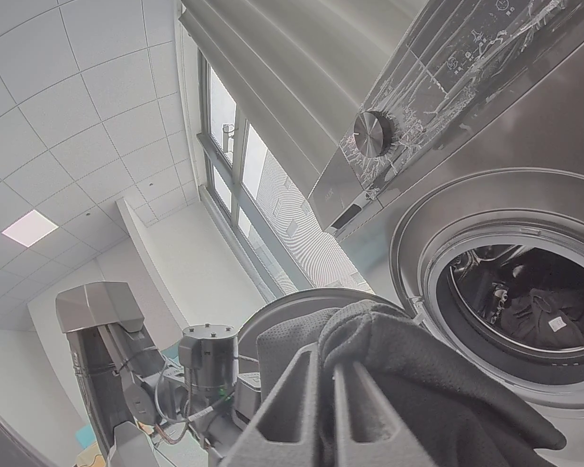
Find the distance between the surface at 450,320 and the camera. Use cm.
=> 37.1 cm.
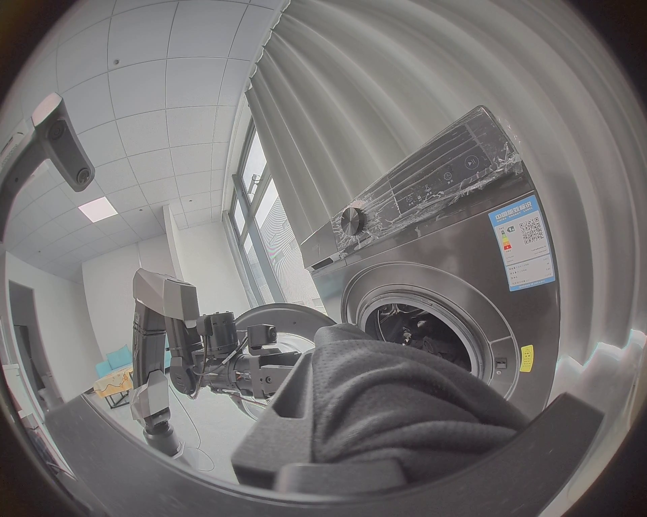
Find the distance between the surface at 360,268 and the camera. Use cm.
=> 38.9 cm.
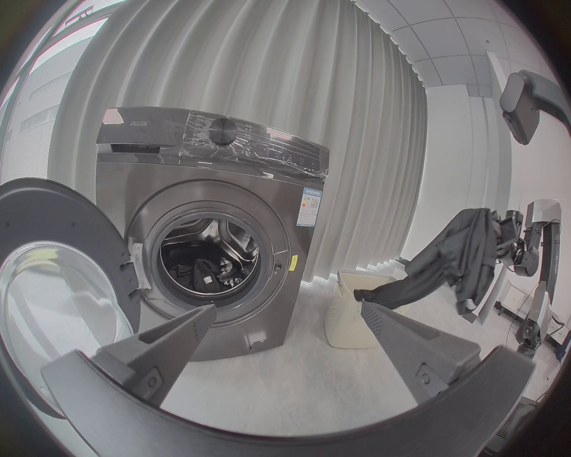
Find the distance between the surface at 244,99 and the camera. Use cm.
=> 62.7 cm.
